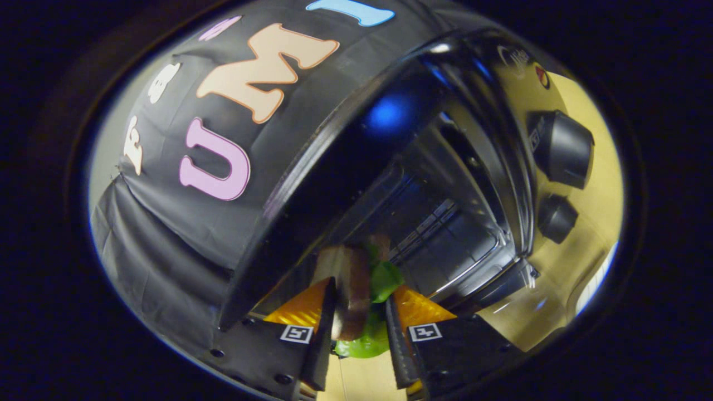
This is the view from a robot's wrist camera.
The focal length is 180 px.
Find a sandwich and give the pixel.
(356,289)
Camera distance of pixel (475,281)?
11.9 cm
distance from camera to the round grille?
I can't see the round grille here.
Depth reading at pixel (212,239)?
56.4 cm
